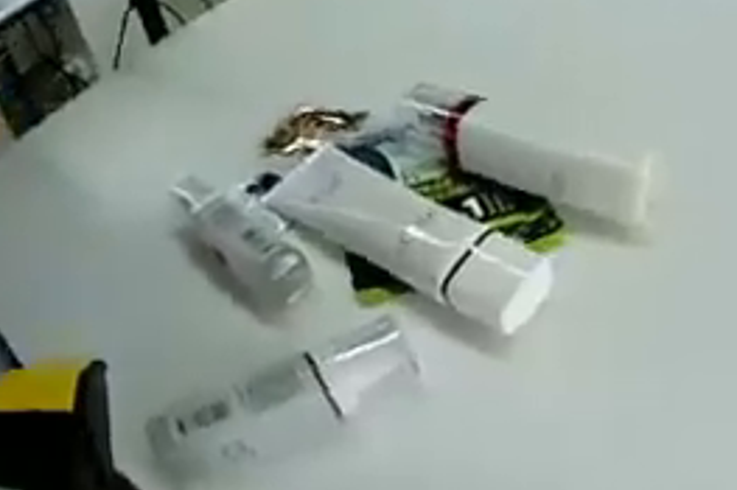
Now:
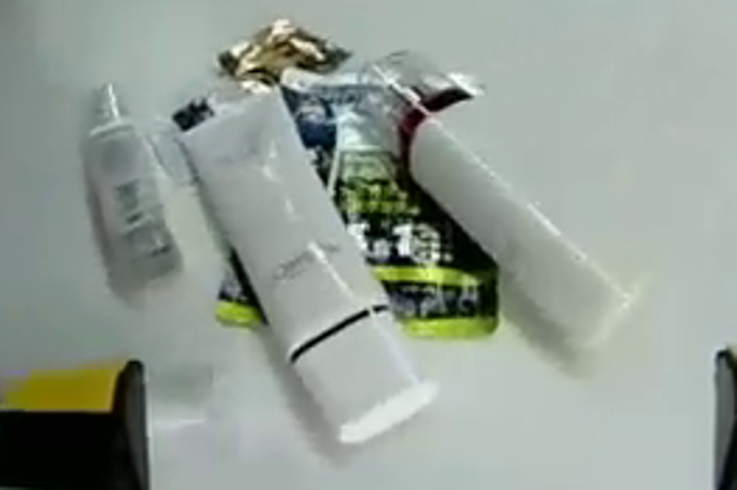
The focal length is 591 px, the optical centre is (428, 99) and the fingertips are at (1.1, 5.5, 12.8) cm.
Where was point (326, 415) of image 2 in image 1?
[482, 320]
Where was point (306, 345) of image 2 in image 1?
[447, 278]
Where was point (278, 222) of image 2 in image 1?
[381, 220]
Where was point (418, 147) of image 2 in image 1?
[462, 140]
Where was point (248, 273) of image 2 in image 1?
[372, 261]
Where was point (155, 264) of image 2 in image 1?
[293, 281]
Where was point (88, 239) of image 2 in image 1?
[214, 293]
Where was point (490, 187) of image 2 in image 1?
[525, 146]
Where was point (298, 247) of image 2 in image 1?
[402, 232]
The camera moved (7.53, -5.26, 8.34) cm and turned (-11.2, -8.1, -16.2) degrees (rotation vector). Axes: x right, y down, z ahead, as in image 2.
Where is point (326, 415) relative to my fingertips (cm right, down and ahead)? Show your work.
In image 1: (482, 320)
Lens distortion: too large to triangulate
Depth by eye ≈ 18.0 cm
Right of the camera ≈ -3.5 cm
Down from the camera ≈ 10.9 cm
From the fingertips = (right, down, depth) - fingertips = (-3.5, 10.9, 18.0) - (1.1, 5.5, 12.8) = (-4.6, 5.4, 5.2) cm
Between the fingers? no
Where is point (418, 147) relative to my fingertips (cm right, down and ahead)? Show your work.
In image 1: (462, 140)
Lens distortion: small
Corrected for the turn = (462, 140) rotated by (11.2, 8.1, 16.2) degrees = (550, 45)
Shift in x = 550 - 418 = 132 px
Pixels from centre = 550 - 428 = 122 px
Depth = (focal length × move right - pixels from centre × move ahead) / shift = (591 × 7.53 - 122 × 8.34) / 132 = (4450.23 - 1017.48) / 132 = 3432.75 / 132 = 26.0 cm
Right of the camera = (x - centre x) × depth / focal length = (418 - 428) × 26.0 / 591 = -0.4 cm
Down from the camera = (y - centre y) × depth / focal length = (147 - 99) × 26.0 / 591 = 2.1 cm
From the fingertips = (right, down, depth) - fingertips = (-0.4, 2.1, 26.0) - (1.1, 5.5, 12.8) = (-1.5, -3.4, 13.2) cm
Between the fingers? no
